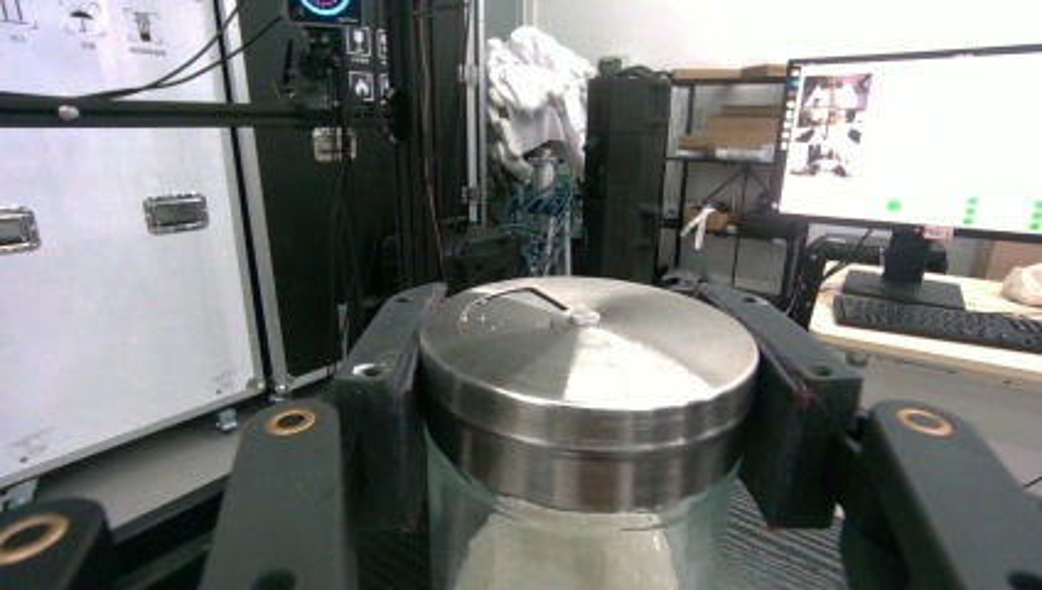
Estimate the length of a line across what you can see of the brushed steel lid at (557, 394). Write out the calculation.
Physical span ~ 4.6 cm
Edge pixels: (423, 394), (750, 394)
Apparent span = 750 - 423 = 327 px
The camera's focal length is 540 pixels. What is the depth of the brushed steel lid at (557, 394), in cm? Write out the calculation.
Depth = focal length * physical span / apparent span = 540 * 4.6 / 327 = 7.6 cm
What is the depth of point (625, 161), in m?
2.167
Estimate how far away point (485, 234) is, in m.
1.998
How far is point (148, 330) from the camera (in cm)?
153.1
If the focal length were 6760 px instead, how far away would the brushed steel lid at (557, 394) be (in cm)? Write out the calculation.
Depth = focal length * physical span / apparent span = 6760 * 4.6 / 327 = 95.1 cm
